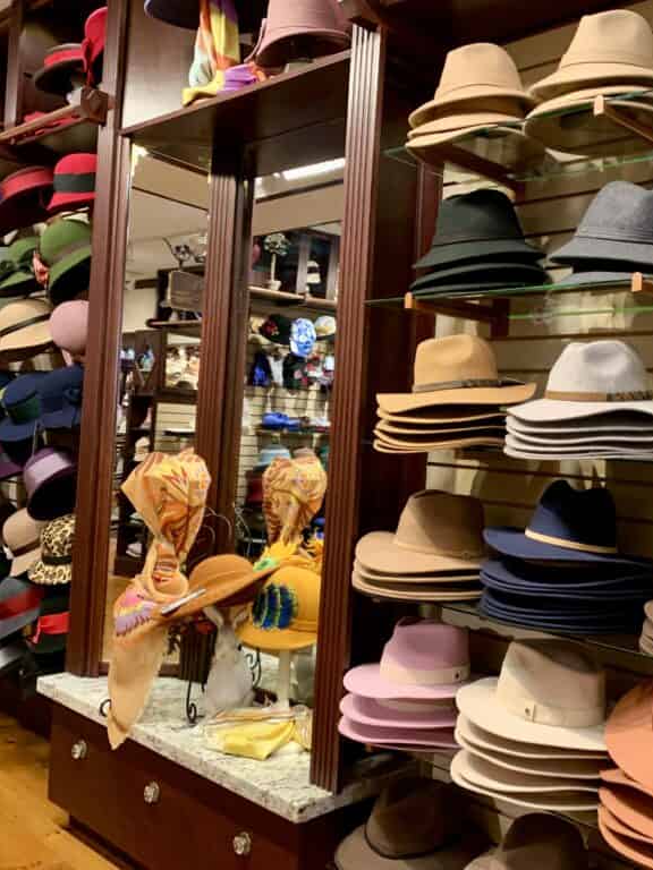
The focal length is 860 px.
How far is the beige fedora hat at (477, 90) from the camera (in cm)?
203.3
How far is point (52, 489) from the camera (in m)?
3.379
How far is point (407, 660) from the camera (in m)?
2.111
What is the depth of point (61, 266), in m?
3.408
